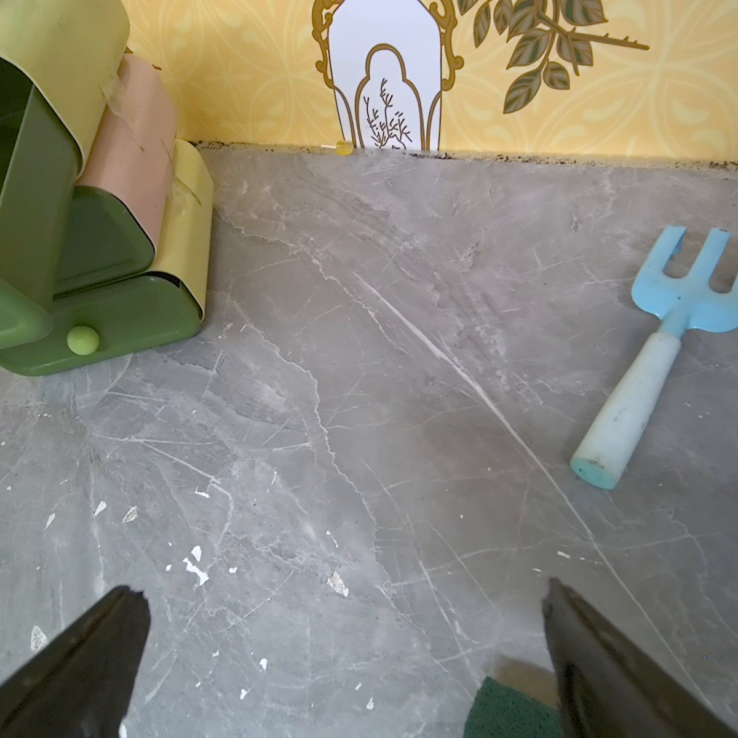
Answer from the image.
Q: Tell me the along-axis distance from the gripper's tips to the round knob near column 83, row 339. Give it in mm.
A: Roughly 266 mm ahead of the tips.
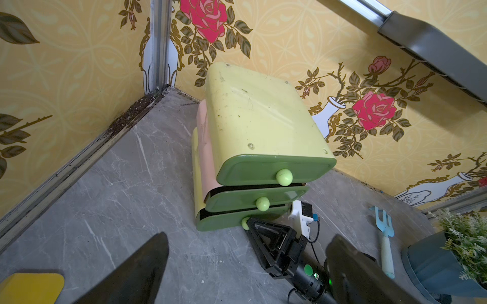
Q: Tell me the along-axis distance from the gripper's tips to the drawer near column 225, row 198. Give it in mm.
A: Roughly 139 mm ahead of the tips.
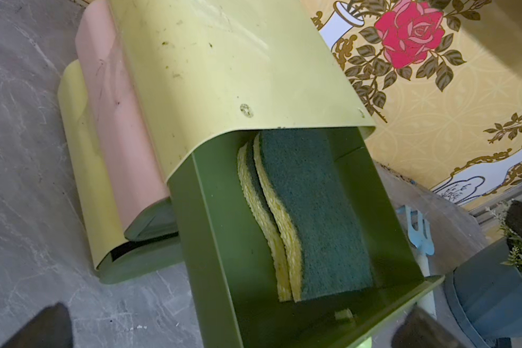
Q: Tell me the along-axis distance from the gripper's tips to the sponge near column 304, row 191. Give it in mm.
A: Roughly 164 mm ahead of the tips.
